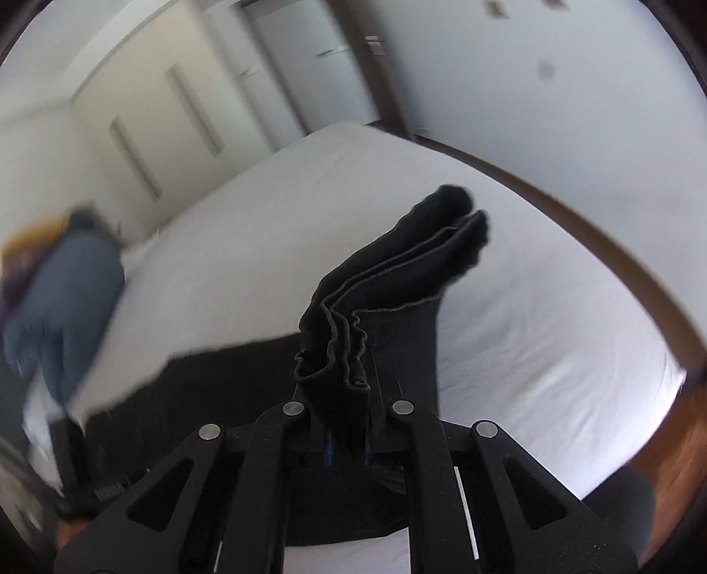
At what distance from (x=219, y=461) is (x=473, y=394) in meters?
0.224

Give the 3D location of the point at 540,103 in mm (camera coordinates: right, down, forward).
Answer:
(966, -899, 868)

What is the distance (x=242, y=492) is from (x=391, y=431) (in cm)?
4.7

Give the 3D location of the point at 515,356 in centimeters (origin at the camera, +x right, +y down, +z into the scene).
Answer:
(16.2, 7.1, 21.7)

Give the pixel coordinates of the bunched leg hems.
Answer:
(389, 282)

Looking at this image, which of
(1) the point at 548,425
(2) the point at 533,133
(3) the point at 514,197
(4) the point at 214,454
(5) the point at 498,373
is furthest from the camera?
(2) the point at 533,133

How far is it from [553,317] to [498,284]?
81 millimetres

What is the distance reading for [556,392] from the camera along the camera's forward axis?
0.563ft

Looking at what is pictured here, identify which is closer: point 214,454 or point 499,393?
point 214,454

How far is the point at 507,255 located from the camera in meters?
0.305

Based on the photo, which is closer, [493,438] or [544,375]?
[493,438]

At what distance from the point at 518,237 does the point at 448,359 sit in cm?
20.2

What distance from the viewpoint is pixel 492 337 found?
24.4 cm

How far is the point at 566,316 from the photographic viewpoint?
8.32 inches

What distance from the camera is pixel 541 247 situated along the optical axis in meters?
0.284

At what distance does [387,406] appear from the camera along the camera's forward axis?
81mm

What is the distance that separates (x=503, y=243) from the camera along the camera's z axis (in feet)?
1.054

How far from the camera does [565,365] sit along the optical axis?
0.182 metres
